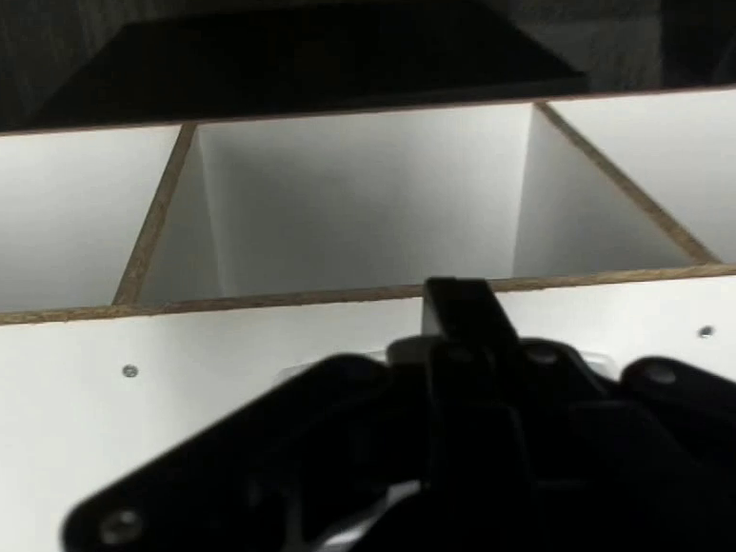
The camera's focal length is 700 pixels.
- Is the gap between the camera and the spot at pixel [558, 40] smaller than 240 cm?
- Yes.
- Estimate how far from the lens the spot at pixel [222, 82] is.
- About 69.2 cm.
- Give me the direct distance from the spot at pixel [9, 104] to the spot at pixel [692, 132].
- About 95.4 cm.
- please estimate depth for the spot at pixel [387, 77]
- About 67.0 cm.
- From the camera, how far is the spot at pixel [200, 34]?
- About 89.6 cm.
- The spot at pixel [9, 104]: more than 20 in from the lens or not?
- Yes.
